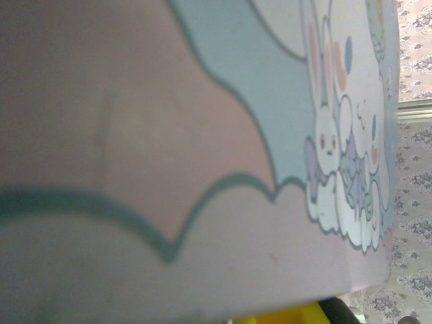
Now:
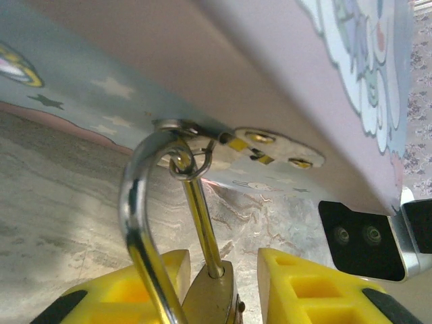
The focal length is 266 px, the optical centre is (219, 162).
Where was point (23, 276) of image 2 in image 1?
out of view
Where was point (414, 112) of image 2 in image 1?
[398, 207]
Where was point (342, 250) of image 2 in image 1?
out of view
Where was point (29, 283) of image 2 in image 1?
out of view
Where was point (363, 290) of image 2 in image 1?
on the gripper
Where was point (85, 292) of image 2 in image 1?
on the gripper
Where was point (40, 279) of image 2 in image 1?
out of view
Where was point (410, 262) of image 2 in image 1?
out of view
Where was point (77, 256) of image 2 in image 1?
out of view
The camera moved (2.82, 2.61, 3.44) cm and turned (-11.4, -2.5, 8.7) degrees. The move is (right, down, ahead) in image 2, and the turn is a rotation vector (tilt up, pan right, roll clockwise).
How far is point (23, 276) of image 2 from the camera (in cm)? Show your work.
In image 1: out of view, so can't triangulate
Depth: about 7.1 cm
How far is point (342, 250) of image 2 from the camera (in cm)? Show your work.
In image 1: out of view, so can't triangulate
Depth: about 13.7 cm
